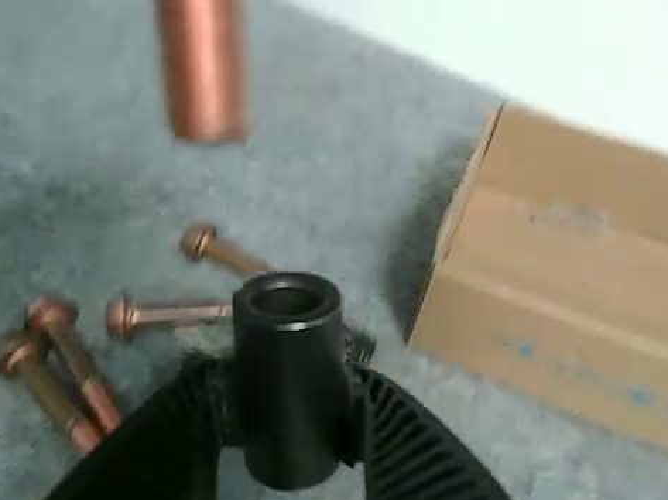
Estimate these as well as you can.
### Tell me the distance from the viewpoint to pixel <0, 427>.
I'd say 0.223 metres.

### I want to know how far pixel <551, 103> is from the camera.
That's 0.467 metres.

### nearer the camera? pixel <358, 178> or pixel <79, 52>
Pretty sure it's pixel <358, 178>.

### What's the as-the-crow-flies distance from pixel <109, 149> to pixel <263, 240>?
0.110 metres

